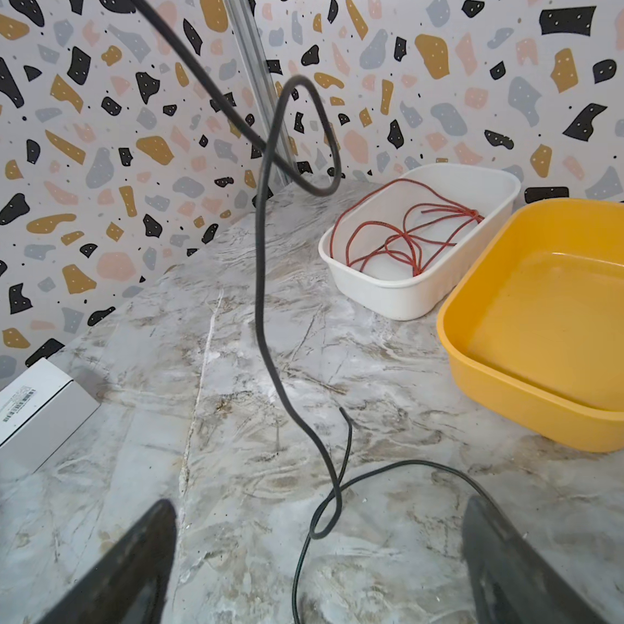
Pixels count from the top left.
Is the claim 'the white box at pixel column 32, row 415 is not on the right side of the photo' correct?

yes

To tow the white box at pixel column 32, row 415 toward the nearer side edge of the picture, do you pull it left?

yes

